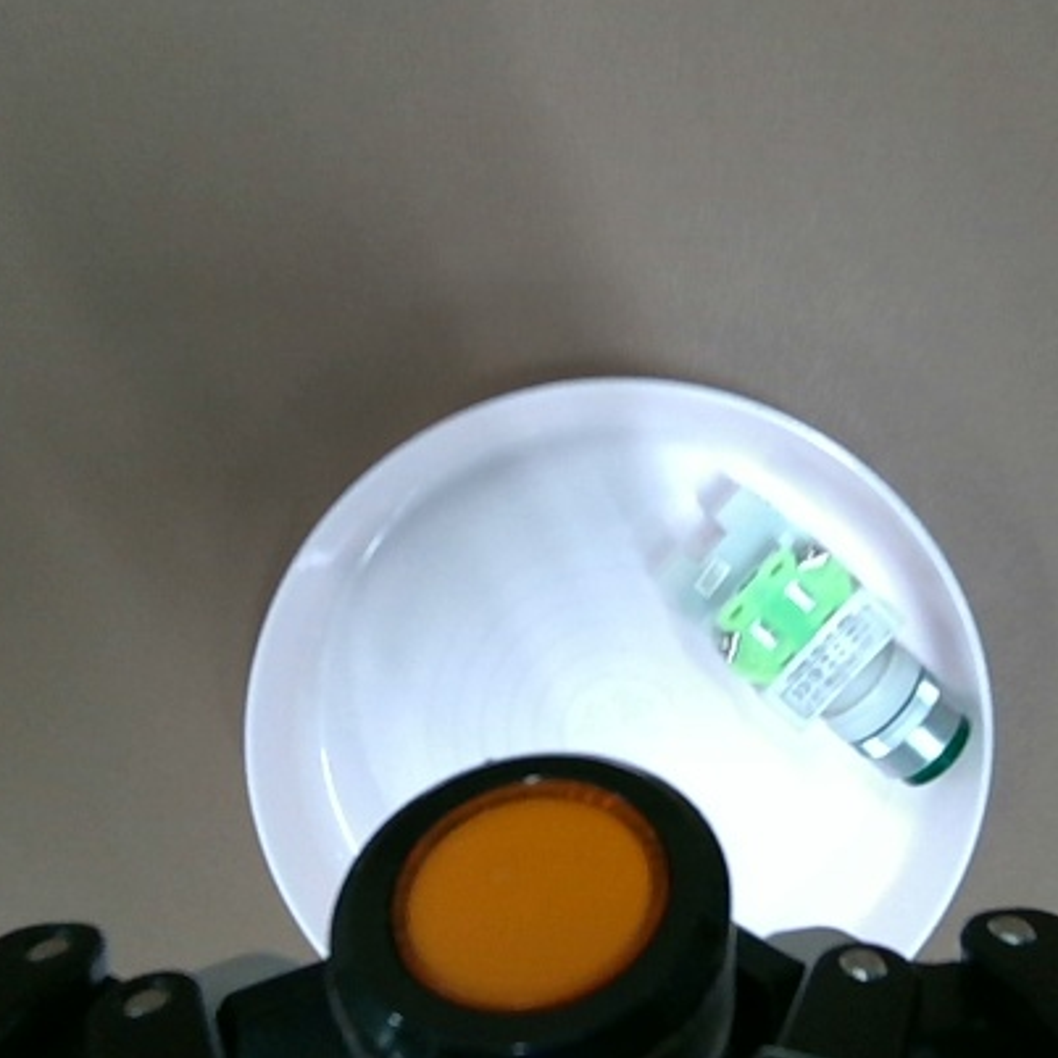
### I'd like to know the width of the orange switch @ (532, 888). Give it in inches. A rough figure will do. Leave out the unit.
1

